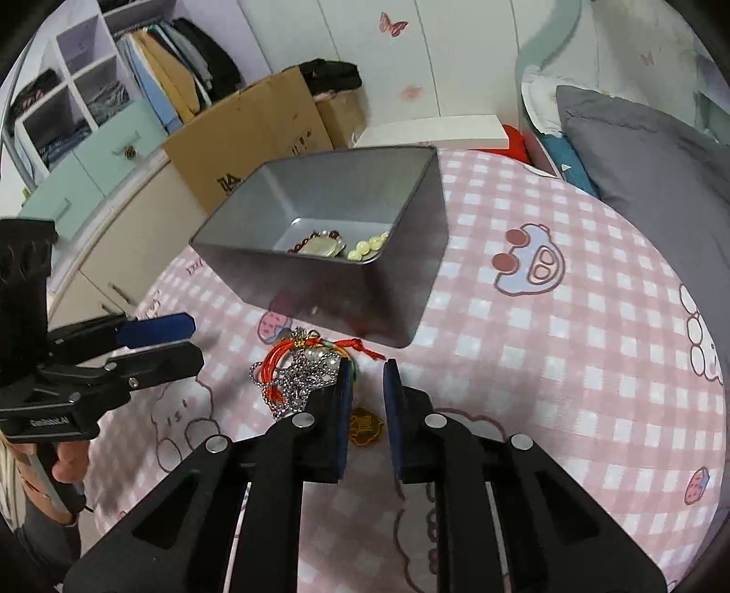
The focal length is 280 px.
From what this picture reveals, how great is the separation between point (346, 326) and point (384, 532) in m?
0.11

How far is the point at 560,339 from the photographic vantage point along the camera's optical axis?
12.2cm

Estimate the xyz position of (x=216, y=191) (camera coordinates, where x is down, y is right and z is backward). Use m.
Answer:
(-0.370, -0.514, -0.833)

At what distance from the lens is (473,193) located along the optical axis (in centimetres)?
20.4

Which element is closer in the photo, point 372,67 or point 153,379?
point 153,379

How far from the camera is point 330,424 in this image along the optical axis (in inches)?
3.12

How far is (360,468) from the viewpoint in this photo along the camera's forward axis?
0.381ft

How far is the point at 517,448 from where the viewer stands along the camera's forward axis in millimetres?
61

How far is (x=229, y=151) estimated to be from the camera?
68.0 cm

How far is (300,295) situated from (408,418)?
8.7 cm

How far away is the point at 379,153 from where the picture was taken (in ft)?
0.51

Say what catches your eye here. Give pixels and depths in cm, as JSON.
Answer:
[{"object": "gold charm", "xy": [366, 427], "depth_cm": 12.4}]

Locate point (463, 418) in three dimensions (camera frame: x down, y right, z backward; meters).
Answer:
(0.056, 0.046, -0.117)

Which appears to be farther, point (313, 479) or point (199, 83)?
point (199, 83)

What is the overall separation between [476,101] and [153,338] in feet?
4.53

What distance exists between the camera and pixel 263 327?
0.611 ft

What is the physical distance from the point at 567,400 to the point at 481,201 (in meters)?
0.16
